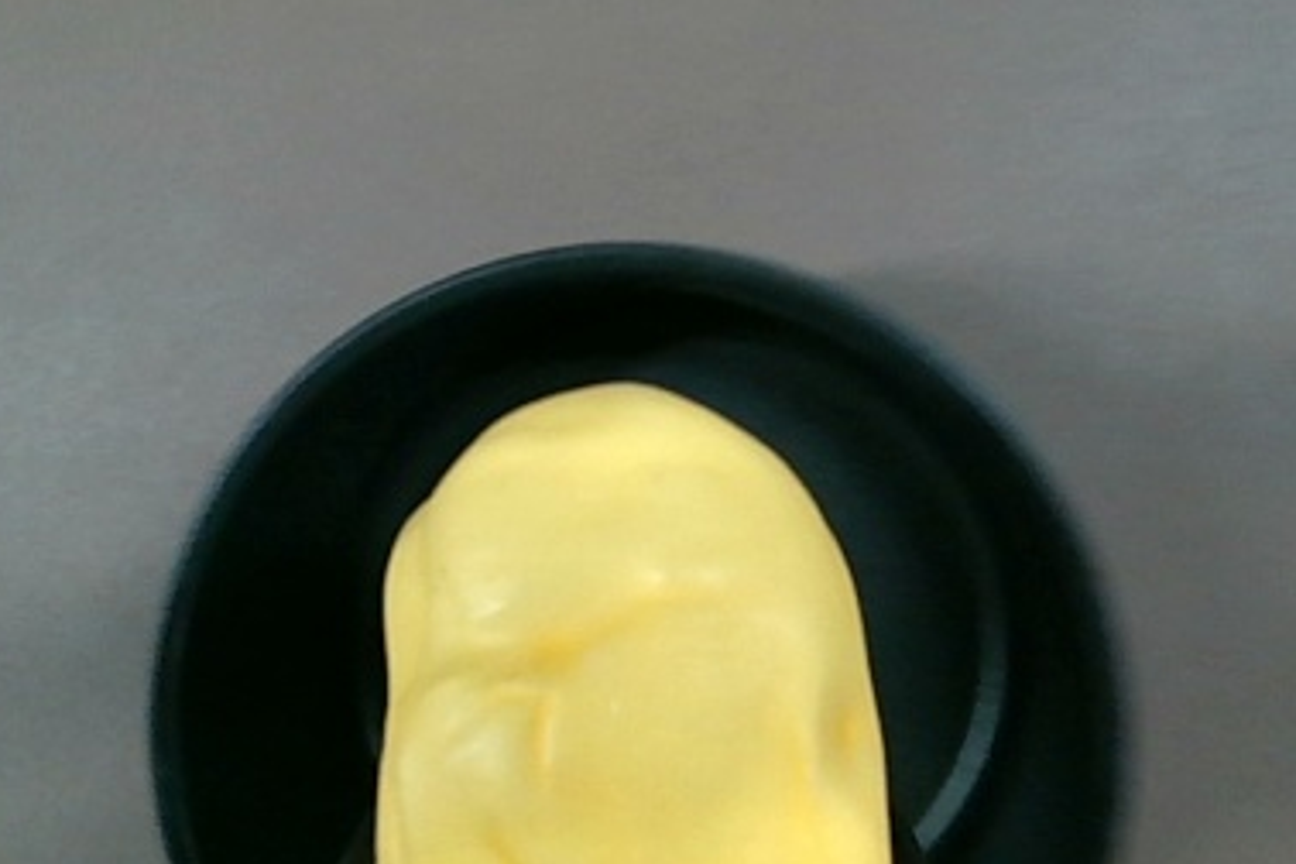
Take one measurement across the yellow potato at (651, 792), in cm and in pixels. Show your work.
Physical span ≈ 4.7 cm
Opposite edges: (378, 792), (882, 792)
Span in pixels = 882 - 378 = 504 px
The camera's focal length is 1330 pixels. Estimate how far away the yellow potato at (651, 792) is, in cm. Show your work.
Distance = focal length × physical span / span in pixels = 1330 × 4.7 / 504 = 12.4 cm
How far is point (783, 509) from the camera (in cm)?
13.1
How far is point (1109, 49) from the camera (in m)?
0.305
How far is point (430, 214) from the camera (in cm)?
31.7
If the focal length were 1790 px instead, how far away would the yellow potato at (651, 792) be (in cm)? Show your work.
Distance = focal length × physical span / span in pixels = 1790 × 4.7 / 504 = 16.7 cm
